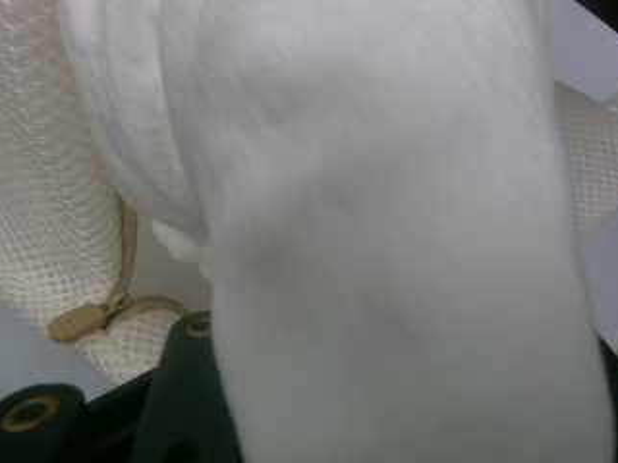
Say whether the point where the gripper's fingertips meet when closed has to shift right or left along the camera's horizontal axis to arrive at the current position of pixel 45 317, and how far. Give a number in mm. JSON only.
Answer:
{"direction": "left", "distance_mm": 123}

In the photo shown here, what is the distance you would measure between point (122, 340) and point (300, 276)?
0.501 feet

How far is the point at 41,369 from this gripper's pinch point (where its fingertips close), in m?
0.197

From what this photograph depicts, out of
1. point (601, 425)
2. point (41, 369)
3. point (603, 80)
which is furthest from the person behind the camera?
point (603, 80)

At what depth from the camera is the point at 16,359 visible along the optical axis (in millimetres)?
223

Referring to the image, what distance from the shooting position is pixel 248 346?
0.066 metres

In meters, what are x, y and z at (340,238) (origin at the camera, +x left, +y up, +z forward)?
(-0.004, -0.001, 0.059)

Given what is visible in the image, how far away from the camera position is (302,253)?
6.1 centimetres

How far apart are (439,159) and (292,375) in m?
0.038

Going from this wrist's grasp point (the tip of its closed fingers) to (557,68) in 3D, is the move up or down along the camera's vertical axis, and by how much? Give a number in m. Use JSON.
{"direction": "up", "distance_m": 0.143}

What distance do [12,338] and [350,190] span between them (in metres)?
0.243

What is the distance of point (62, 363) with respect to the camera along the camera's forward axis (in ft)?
0.727

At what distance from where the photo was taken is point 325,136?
61mm

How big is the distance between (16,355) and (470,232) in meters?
0.253

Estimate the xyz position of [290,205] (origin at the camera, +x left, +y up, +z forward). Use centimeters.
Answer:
(0.3, 0.4, 6.2)

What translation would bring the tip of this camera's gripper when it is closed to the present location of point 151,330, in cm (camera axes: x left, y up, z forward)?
(8.1, -3.7, 7.4)

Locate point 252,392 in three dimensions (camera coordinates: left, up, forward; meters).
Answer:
(0.009, -0.025, 0.064)

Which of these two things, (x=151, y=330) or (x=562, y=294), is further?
(x=151, y=330)

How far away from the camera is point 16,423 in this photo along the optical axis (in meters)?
0.062

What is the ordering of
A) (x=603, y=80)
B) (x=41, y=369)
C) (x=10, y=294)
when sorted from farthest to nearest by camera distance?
1. (x=603, y=80)
2. (x=41, y=369)
3. (x=10, y=294)

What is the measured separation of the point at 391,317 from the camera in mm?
55

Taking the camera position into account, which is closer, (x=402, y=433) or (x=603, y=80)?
(x=402, y=433)

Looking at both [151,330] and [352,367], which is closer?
[352,367]

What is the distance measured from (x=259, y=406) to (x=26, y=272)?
6.28 inches

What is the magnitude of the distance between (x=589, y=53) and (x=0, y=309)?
469mm

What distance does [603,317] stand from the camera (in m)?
0.293

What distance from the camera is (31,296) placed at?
0.178m
